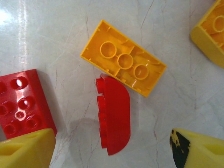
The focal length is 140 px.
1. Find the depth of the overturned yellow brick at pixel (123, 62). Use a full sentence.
From the lens, the overturned yellow brick at pixel (123, 62) is about 11.2 centimeters away.
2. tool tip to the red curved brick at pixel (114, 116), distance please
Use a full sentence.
The red curved brick at pixel (114, 116) lies roughly 1.7 centimeters from the fingertips.
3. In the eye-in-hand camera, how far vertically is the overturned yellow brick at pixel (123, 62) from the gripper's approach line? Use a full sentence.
According to the wrist camera, the overturned yellow brick at pixel (123, 62) sits relative to the claw's center line at 3.9 centimeters up.
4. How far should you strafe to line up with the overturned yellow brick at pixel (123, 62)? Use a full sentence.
With respect to the gripper tips, the lateral displacement of the overturned yellow brick at pixel (123, 62) is 0.9 centimeters right.
